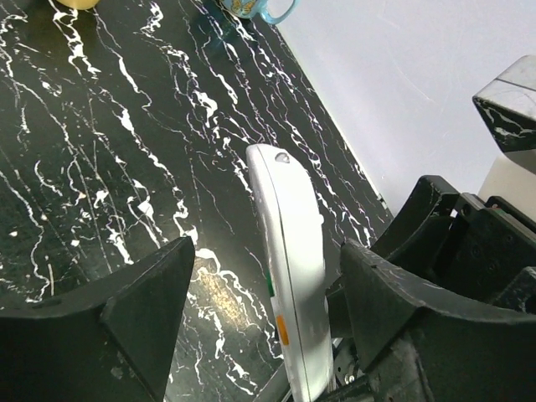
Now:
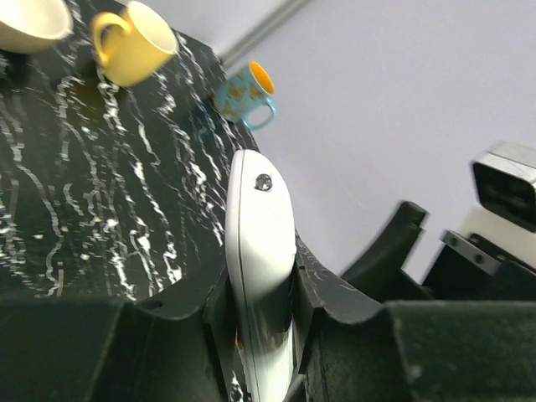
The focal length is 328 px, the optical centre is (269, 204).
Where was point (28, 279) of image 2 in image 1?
[12, 283]
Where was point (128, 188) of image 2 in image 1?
[114, 146]
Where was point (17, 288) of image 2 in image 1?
[3, 295]
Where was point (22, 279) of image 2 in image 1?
[6, 285]
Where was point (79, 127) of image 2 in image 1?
[37, 84]
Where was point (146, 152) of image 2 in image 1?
[132, 94]
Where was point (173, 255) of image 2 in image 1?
[185, 214]
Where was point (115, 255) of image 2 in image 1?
[112, 231]
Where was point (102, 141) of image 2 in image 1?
[70, 94]
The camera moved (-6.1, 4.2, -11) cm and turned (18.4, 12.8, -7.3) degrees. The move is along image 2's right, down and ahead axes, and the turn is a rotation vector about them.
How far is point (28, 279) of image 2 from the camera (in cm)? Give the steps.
Match in image 1: (12, 283)
Lens distortion: small
Without the rotation = (12, 283) rotated by (-18.4, -12.8, 7.3) degrees = (-213, 394)
Parallax in x = -213 - 28 = -241 px
Pixels from centre = -213 - 269 = -482 px
Depth = (focal length * move right - pixels from centre * move ahead) / parallax = (328 * (-6.1) - (-482) * (-11)) / (-241) = (-2000.8 - 5302) / (-241) = -7302.8 / (-241) = 30.3 cm
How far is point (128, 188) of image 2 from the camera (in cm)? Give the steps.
Match in image 1: (114, 146)
Lens distortion: small
Without the rotation = (114, 146) rotated by (-18.4, -12.8, 7.3) degrees = (19, 225)
Parallax in x = 19 - 128 = -109 px
Pixels from centre = 19 - 269 = -250 px
Depth = (focal length * move right - pixels from centre * move ahead) / parallax = (328 * (-6.1) - (-250) * (-11)) / (-109) = (-2000.8 - 2750) / (-109) = -4750.8 / (-109) = 43.6 cm
